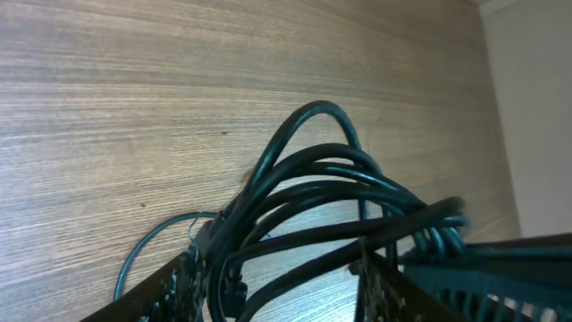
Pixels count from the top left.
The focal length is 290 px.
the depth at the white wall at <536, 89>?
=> 63.1 centimeters.
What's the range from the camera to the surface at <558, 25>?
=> 59.6 centimeters.
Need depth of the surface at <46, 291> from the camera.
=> 22.1 centimeters.
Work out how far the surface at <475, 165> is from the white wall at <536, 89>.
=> 23.1 centimeters.
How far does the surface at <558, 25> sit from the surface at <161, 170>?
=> 80.7 centimeters.
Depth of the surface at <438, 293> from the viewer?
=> 11.4 centimeters.
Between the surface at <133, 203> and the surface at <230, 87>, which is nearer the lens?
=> The surface at <133, 203>.
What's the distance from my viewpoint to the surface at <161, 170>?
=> 27.5 centimeters.
